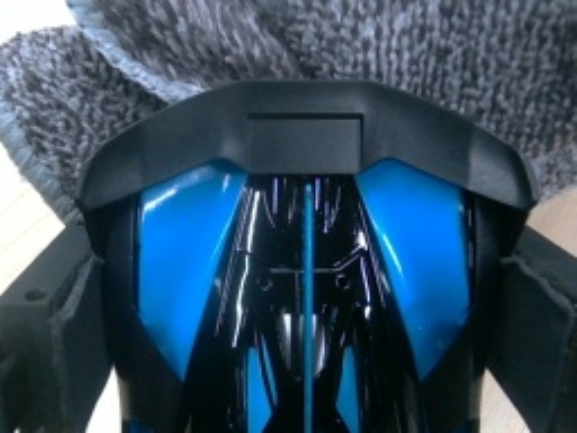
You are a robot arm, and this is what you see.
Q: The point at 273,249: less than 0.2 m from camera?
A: yes
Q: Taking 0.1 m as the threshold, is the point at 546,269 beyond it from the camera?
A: no
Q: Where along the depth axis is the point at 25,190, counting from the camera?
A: 0.201 m
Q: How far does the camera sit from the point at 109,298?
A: 0.079 m
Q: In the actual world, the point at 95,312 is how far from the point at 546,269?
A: 0.069 m
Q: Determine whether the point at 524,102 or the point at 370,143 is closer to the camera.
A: the point at 370,143
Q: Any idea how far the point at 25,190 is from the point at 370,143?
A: 0.179 m
